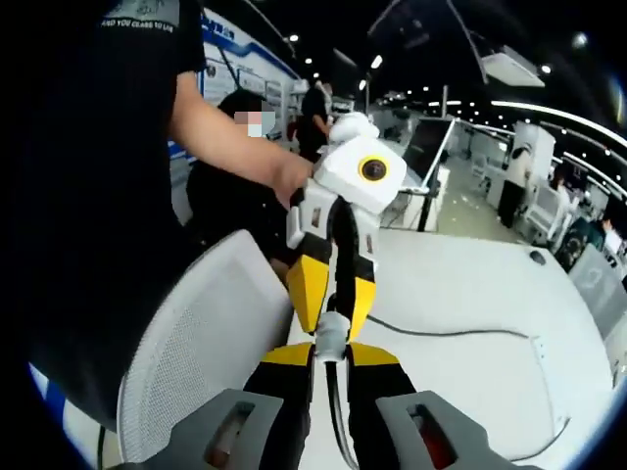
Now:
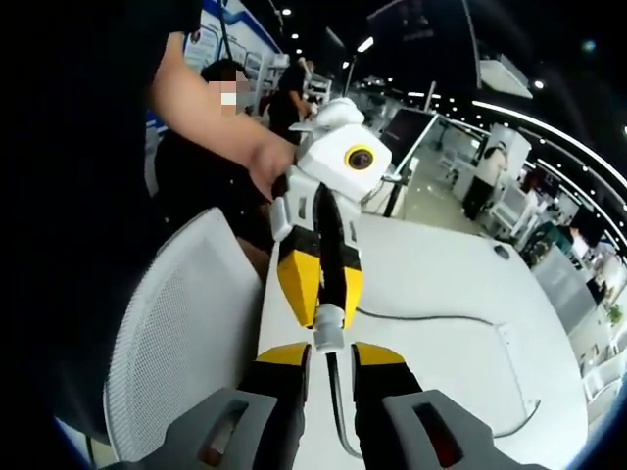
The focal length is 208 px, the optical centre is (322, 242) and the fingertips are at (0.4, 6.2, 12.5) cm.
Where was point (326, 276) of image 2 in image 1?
[339, 286]
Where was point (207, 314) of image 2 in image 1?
[234, 327]
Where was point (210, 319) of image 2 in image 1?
[236, 332]
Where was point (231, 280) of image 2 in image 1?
[261, 297]
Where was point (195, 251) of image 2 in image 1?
[224, 269]
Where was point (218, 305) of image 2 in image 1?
[247, 320]
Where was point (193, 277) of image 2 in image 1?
[221, 293]
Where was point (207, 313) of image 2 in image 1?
[234, 326]
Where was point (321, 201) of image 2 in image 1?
[338, 213]
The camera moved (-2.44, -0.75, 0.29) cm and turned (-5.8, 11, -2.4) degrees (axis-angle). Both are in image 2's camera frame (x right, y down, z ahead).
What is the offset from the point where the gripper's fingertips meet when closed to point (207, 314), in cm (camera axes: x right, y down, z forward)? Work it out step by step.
In image 1: (234, 327)
Lens distortion: too large to triangulate
Depth ≈ 26.4 cm
Right of the camera ≈ -17.4 cm
Down from the camera ≈ 10.8 cm
Offset = (right, down, depth) − fingertips = (-17.4, 10.8, 26.4) − (0.4, 6.2, 12.5) = (-17.8, 4.6, 13.9) cm
Between the fingers? no
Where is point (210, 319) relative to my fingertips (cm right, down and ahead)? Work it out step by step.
In image 1: (236, 332)
Lens distortion: too large to triangulate
Depth ≈ 26.7 cm
Right of the camera ≈ -17.1 cm
Down from the camera ≈ 11.7 cm
Offset = (right, down, depth) − fingertips = (-17.1, 11.7, 26.7) − (0.4, 6.2, 12.5) = (-17.5, 5.5, 14.2) cm
Between the fingers? no
